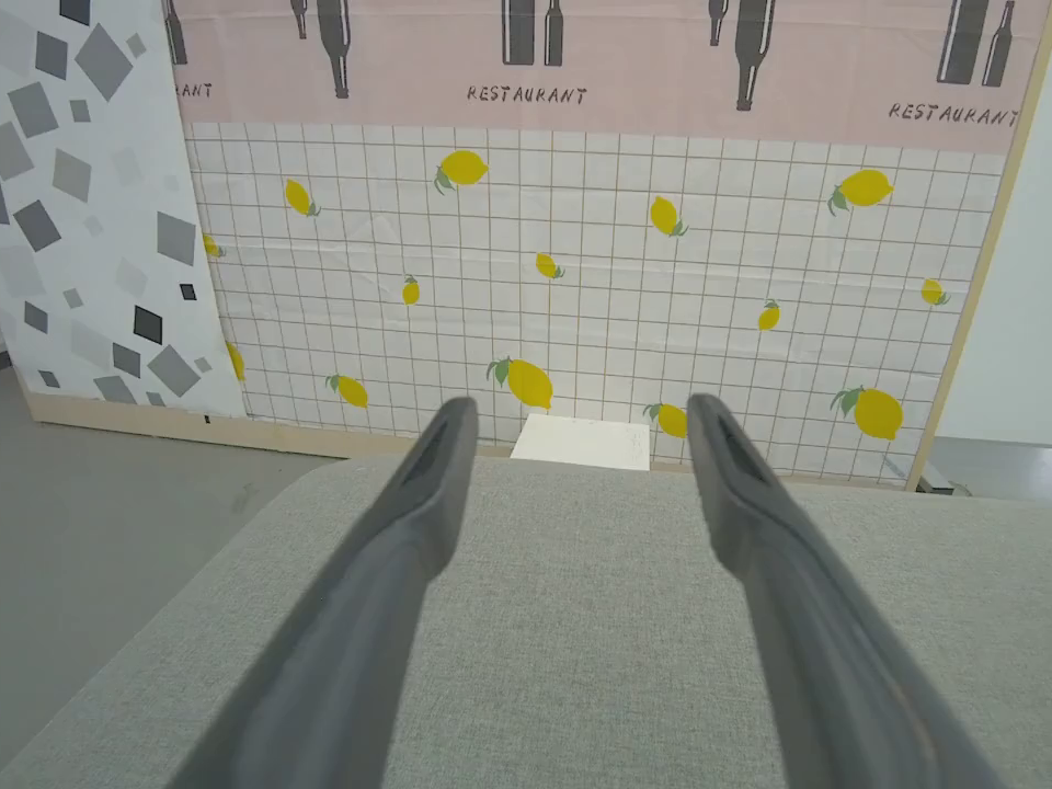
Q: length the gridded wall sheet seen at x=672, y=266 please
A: 1261 millimeters
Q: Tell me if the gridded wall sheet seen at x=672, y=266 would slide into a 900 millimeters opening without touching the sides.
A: yes
